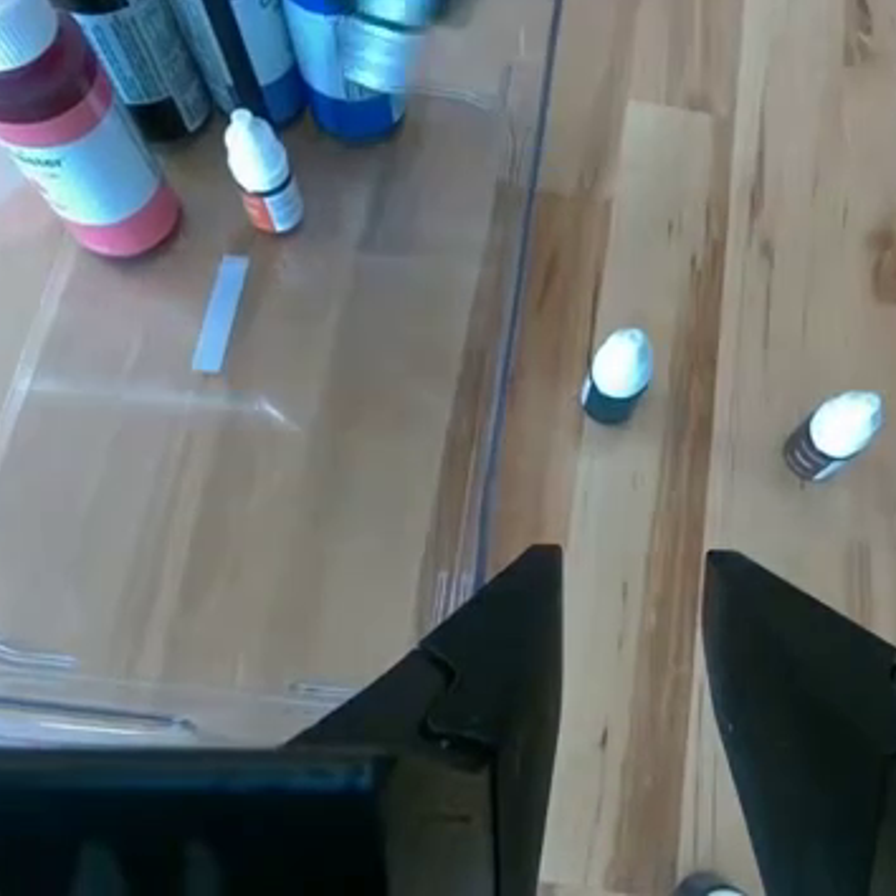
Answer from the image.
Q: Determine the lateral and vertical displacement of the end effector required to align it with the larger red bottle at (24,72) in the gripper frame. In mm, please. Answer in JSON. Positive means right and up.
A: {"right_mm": -151, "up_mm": 75}
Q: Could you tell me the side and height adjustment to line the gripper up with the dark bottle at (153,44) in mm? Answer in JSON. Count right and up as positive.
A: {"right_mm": -149, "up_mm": 89}
